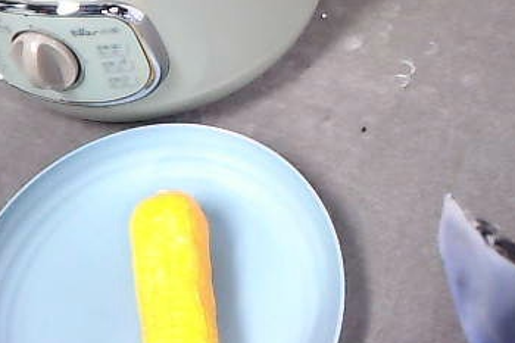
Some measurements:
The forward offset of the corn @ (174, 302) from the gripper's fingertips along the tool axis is 143 mm.
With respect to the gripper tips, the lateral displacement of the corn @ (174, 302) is 20 mm left.
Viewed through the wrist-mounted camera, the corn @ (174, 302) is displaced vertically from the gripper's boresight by 130 mm down.
